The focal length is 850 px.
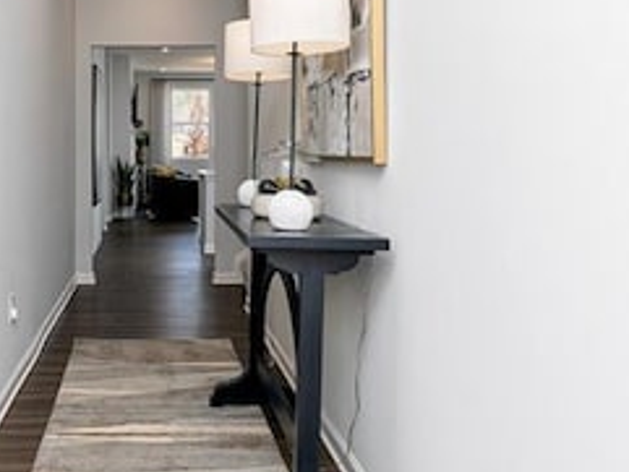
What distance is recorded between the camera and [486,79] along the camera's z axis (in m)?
1.78

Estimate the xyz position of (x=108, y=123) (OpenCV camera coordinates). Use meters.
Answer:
(-2.52, -1.37, 10.07)

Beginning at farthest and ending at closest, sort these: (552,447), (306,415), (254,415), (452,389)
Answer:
1. (254,415)
2. (306,415)
3. (452,389)
4. (552,447)

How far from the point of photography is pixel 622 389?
137 centimetres

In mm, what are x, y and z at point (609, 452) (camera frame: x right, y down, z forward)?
(418, 311, 1412)

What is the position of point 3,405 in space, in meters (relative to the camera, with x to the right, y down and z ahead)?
(-1.27, 0.70, 3.40)

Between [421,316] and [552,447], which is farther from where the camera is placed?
[421,316]

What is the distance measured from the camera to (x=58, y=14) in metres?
5.32

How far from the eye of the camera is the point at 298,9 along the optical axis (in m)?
2.47

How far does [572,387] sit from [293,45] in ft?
4.59

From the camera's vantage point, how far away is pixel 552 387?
157 centimetres

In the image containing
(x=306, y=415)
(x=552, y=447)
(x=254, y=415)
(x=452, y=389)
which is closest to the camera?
(x=552, y=447)

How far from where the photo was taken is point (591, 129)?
1.41m

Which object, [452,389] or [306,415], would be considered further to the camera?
[306,415]

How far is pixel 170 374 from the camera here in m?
4.11

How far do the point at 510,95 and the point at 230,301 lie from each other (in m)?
4.46

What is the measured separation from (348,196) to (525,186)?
1.38 m

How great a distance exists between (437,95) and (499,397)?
696mm

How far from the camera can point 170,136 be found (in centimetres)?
1449

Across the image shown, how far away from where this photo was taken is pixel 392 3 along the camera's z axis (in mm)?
2380

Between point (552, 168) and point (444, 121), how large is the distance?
1.68ft

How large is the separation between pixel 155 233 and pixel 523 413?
9.02 metres
